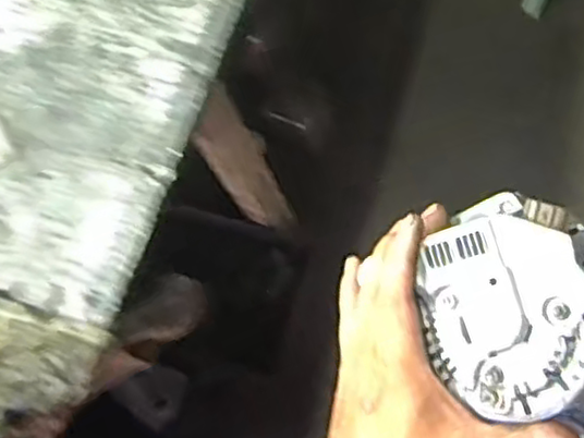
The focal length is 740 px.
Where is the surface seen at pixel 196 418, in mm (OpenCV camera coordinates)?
(-159, 349, 1389)

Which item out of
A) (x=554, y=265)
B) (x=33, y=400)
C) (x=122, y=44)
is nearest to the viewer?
(x=554, y=265)

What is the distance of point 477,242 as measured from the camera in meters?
0.396

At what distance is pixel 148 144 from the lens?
2.638 ft

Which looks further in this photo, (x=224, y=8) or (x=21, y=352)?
(x=224, y=8)

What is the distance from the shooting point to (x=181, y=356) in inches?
54.93

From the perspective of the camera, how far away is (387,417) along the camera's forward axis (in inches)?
15.99

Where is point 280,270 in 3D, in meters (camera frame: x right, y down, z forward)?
(-0.017, 0.098, 1.483)

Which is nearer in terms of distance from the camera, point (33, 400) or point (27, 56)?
point (33, 400)

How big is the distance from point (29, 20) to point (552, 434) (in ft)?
2.438

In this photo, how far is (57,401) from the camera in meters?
0.741

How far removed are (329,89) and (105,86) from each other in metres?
0.922

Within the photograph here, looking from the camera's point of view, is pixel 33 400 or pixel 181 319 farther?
pixel 181 319

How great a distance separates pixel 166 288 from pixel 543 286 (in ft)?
1.922

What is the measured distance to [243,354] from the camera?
144.2 cm

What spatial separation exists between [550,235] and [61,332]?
19.81 inches

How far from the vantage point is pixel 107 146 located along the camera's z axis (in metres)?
0.812

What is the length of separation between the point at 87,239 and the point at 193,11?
0.283m

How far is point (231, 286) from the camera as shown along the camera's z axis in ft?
4.741

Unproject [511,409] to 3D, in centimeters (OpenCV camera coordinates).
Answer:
(11.8, 10.1, 39.1)

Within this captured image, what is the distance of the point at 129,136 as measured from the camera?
812 millimetres

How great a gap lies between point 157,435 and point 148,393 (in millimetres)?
72

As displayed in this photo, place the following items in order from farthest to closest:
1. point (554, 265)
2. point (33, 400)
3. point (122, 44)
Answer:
point (122, 44), point (33, 400), point (554, 265)
